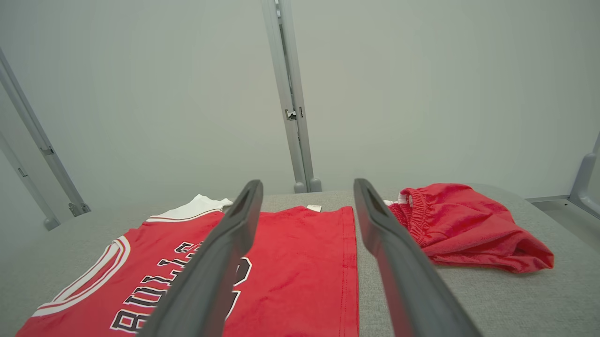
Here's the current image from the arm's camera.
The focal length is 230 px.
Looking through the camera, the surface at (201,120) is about 0.762 metres away.
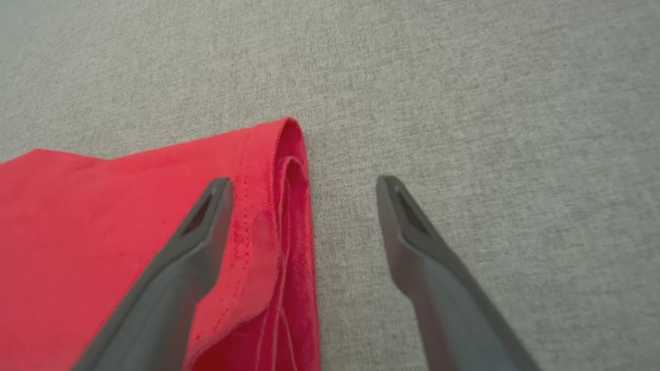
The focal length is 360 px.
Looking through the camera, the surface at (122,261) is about 0.136 metres away.
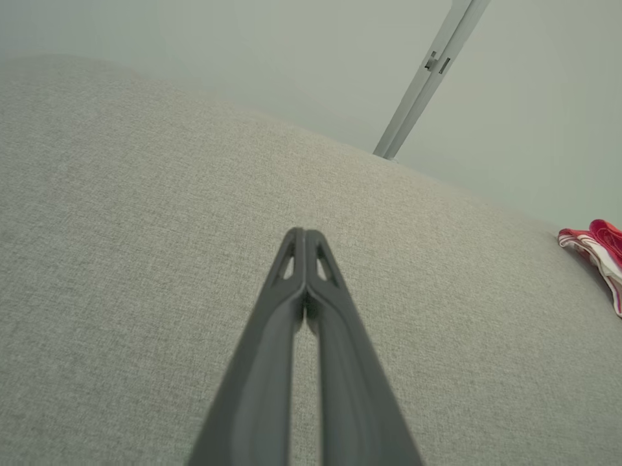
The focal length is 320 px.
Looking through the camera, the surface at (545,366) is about 0.259 metres away.
